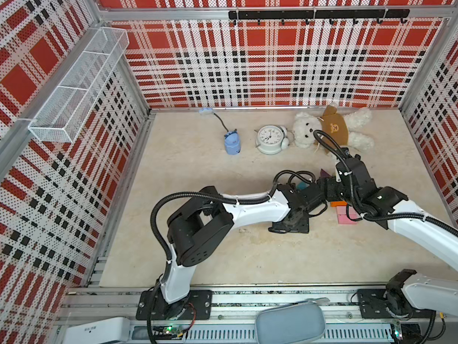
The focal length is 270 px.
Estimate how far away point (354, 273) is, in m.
0.809
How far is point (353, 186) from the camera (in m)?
0.625
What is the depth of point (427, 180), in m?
1.010
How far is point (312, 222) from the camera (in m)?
0.906
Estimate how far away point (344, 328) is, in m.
0.719
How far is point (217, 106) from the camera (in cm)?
129.5
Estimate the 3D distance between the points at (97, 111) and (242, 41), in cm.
56.5
